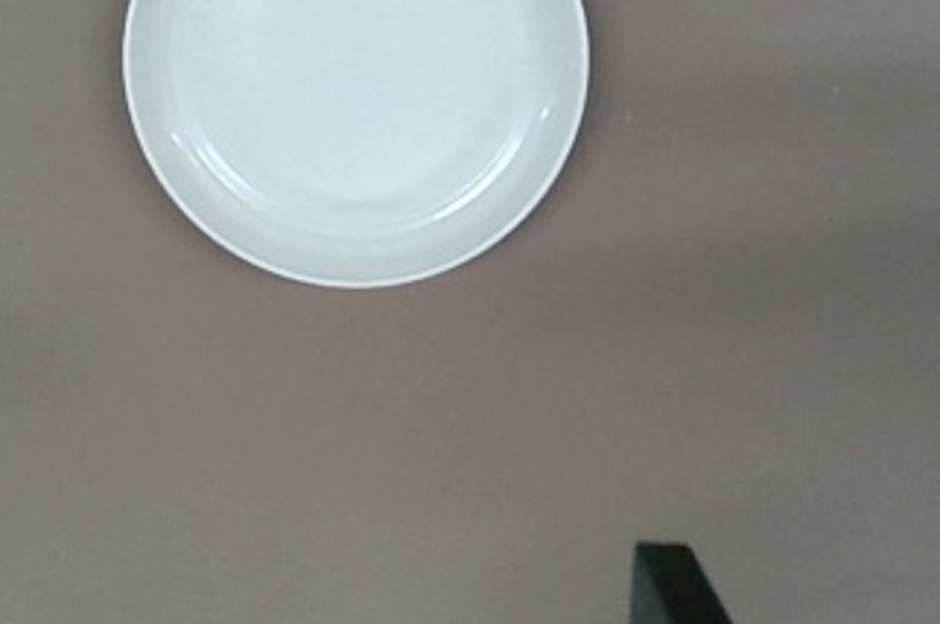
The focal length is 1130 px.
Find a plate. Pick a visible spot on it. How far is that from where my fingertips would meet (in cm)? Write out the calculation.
Where the fingertips would meet: at (309, 567), depth ~ 16.4 cm
Plate: at (360, 48), depth ~ 50.0 cm
Ahead = object depth - fingertip depth = 50.0 - 16.4 = 33.6 cm
Right of the fingertips ~ 0.0 cm
Down from the fingertips ~ -10.8 cm
Distance = sqrt(ahead**2 + right**2 + down**2) = sqrt(33.6**2 + 0.0**2 + (-10.8)**2) = 35.3 cm
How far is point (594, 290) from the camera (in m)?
0.532
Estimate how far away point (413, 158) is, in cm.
51.3
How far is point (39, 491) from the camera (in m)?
0.564
